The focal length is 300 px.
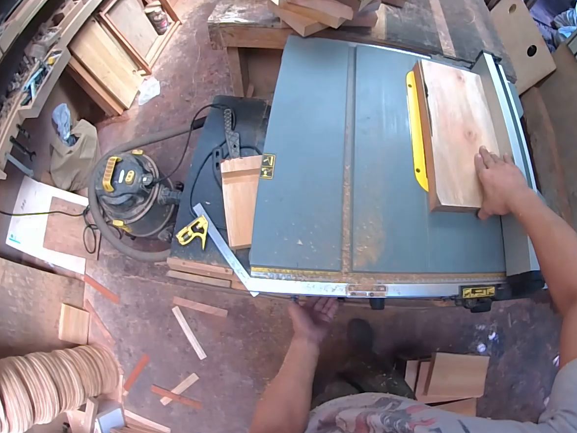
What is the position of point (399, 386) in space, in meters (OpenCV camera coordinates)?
(0.228, 0.388, 0.572)

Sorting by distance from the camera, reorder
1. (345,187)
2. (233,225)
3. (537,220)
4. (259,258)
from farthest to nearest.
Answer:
(233,225) → (345,187) → (259,258) → (537,220)

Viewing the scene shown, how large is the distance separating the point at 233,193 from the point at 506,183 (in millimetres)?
654

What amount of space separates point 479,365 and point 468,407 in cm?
20.1

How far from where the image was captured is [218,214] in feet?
2.810

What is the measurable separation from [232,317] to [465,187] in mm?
1122

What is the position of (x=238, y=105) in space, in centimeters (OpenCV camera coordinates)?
(-18.6, -37.4, 98.5)

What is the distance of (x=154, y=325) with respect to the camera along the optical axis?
1.270m

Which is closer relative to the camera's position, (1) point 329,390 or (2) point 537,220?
(2) point 537,220

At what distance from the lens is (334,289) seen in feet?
1.666

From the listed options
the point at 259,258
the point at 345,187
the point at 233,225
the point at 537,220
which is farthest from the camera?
the point at 233,225

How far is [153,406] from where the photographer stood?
1.177 metres

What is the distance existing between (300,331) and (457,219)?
379 millimetres

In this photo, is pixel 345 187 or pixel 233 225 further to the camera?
pixel 233 225

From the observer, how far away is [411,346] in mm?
1200

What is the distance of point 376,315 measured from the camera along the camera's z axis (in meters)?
1.264

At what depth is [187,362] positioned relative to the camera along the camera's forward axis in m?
1.230

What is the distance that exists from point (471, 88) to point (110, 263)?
162.4 centimetres

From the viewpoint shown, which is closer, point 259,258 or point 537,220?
point 537,220

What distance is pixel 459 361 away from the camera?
0.916 m

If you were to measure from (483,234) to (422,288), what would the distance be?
6.81 inches

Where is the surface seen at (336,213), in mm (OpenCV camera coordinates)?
(86, -5, 536)

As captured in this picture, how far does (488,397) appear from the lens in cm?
115.0
